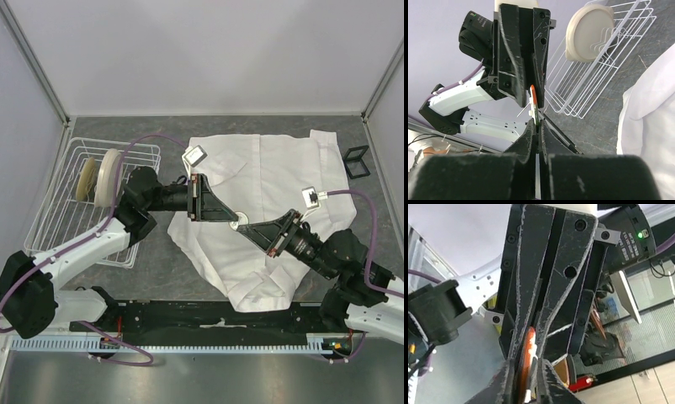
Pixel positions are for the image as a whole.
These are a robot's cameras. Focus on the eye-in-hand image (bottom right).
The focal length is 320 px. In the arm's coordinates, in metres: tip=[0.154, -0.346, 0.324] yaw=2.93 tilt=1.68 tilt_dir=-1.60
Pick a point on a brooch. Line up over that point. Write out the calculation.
Brooch: at (527, 350)
Spot straight below the gripper: (526, 362)
Offset right in the image ≈ -0.002 m
Offset up in the image ≈ 0.006 m
Image right, in the arm's axes = (cos(yaw), sin(yaw)) = (cos(2.93), sin(2.93)) = (-0.978, 0.210)
Image up, in the arm's axes = (-sin(yaw), cos(yaw)) = (-0.210, -0.978)
Move = offset right · image right + offset up · image up = -0.002 · (-0.978, 0.210) + 0.006 · (-0.210, -0.978) = (0.001, -0.006) m
Target = tip + move = (0.154, -0.346) + (0.001, -0.006) = (0.155, -0.352) m
Distance to move = √(0.001² + (-0.006)²) = 0.006 m
Lined up before the move (within 0.02 m)? 0.006 < 0.02, so yes
